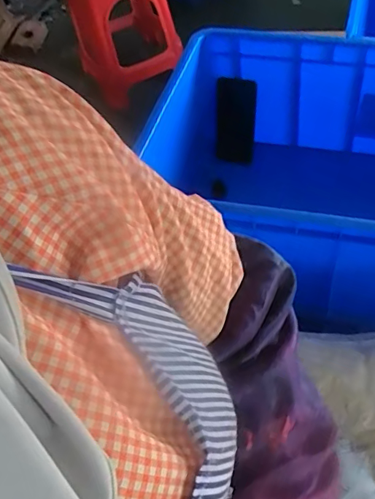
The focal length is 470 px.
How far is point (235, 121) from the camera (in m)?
0.954
